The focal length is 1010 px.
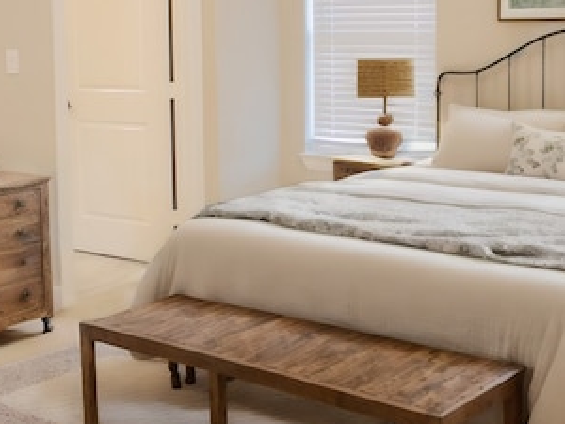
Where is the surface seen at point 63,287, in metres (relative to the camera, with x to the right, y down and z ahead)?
(-1.11, 0.38, 5.10)

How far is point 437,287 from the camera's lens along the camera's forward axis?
3146 mm

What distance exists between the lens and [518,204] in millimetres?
4046

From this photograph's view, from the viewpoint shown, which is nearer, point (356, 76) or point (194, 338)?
point (194, 338)

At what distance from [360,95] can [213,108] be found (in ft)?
2.84

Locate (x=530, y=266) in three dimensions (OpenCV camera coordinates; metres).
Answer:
(0.76, 0.17, 3.12)

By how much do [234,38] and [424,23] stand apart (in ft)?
3.62

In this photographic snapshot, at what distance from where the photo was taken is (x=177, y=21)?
572cm

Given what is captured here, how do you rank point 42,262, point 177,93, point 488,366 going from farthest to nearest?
point 177,93 > point 42,262 > point 488,366

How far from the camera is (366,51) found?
19.6 ft

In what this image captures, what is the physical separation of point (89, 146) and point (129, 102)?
438 millimetres

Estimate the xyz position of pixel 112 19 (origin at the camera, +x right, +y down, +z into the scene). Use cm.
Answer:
(-102, -115, 598)

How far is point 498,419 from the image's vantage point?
305cm

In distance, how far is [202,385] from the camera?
3.93 m

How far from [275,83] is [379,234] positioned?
2.90 meters

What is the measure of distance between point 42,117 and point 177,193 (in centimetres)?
119

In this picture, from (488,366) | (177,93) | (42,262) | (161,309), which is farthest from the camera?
(177,93)

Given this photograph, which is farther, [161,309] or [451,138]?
[451,138]

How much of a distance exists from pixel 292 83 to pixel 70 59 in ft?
4.56

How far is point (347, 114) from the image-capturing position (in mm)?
6102

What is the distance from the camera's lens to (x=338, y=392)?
2.81 meters

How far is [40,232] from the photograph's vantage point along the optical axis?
178 inches

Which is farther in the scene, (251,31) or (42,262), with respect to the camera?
(251,31)
